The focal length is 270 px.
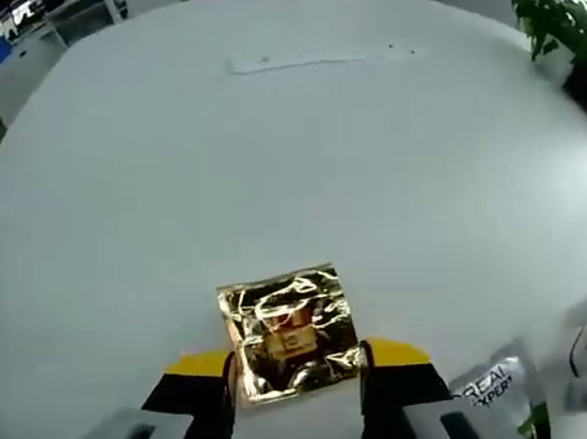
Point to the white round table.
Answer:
(257, 168)

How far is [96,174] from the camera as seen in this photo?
0.661ft

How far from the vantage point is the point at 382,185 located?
194 millimetres

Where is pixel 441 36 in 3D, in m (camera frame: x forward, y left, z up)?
(0.423, -0.317, 0.388)

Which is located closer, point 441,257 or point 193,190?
point 441,257

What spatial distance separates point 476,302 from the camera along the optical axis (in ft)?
0.48

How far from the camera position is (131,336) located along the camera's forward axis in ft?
0.44

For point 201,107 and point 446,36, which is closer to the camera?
point 201,107

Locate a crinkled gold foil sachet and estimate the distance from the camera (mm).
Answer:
[288,336], 115 mm

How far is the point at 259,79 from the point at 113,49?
15.87 inches

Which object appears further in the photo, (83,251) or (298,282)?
(83,251)

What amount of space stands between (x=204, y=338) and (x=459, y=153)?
0.839ft

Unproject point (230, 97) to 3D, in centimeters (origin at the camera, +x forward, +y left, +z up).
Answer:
(25.5, 6.3, 12.4)

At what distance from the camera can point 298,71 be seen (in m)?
0.28

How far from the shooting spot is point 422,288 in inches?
5.99

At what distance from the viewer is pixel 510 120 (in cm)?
26.3

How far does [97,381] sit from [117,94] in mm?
329

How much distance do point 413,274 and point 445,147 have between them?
0.449ft

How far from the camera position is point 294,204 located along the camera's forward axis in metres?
0.18
